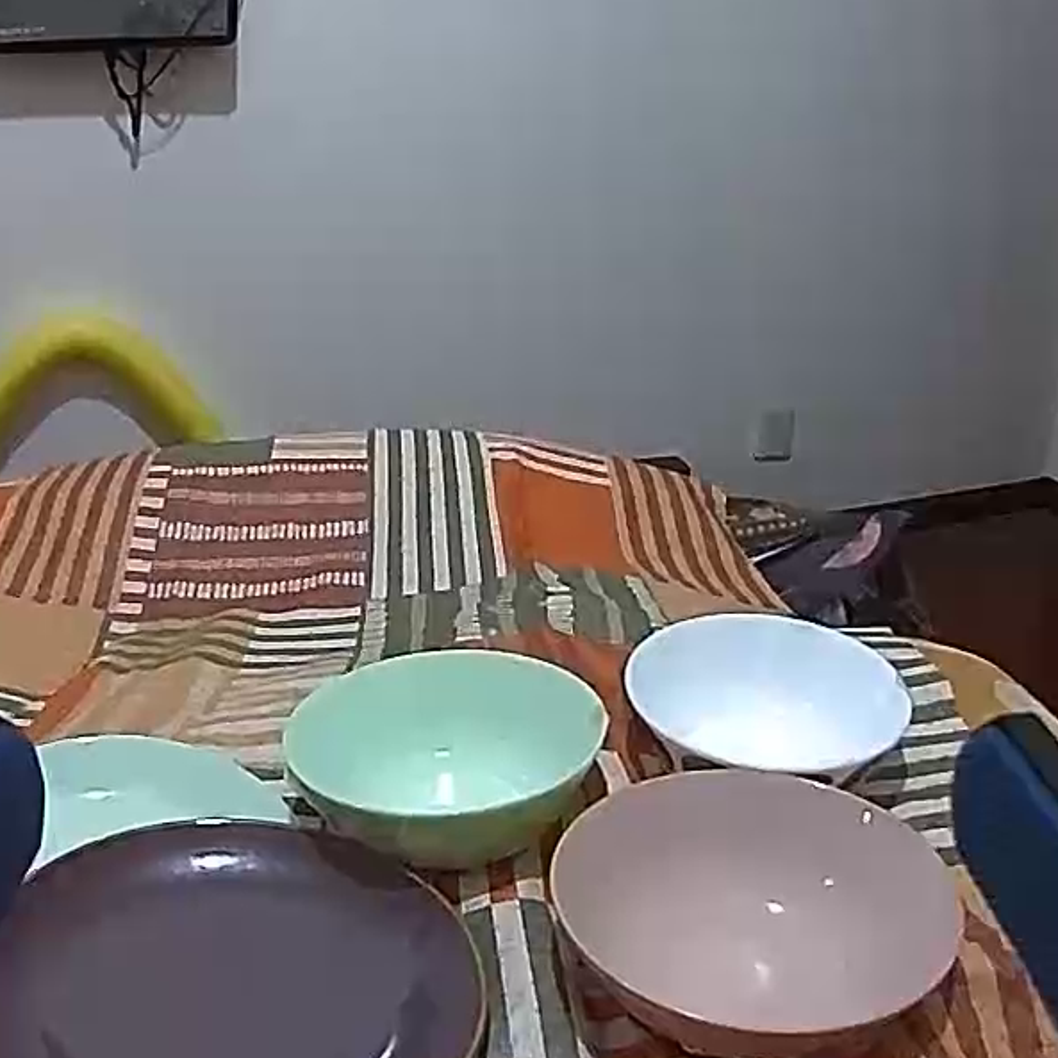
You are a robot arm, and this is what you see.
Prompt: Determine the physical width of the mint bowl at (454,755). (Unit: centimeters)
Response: 13.7 cm

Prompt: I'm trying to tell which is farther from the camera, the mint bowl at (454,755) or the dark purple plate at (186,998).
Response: the mint bowl

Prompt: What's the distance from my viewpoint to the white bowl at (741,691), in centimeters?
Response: 55.0 cm

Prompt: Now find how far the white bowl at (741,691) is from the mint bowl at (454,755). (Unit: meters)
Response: 0.157 m

